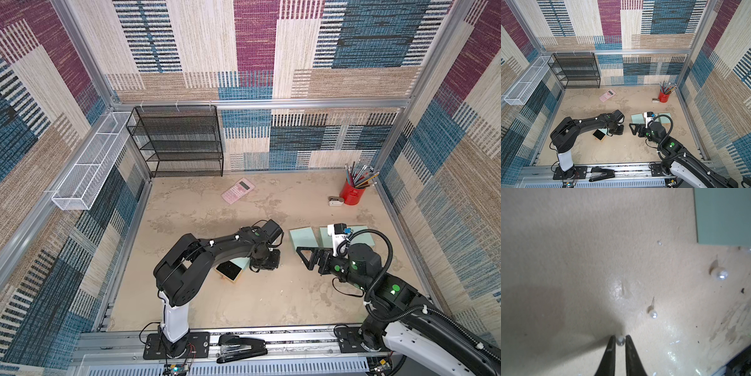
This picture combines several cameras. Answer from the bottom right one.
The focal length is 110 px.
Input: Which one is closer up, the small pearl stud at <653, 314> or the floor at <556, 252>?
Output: the floor
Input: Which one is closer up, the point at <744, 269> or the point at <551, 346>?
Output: the point at <551, 346>
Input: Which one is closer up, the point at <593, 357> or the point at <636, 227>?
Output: the point at <636, 227>
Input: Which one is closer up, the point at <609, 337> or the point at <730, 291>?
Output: the point at <609, 337>
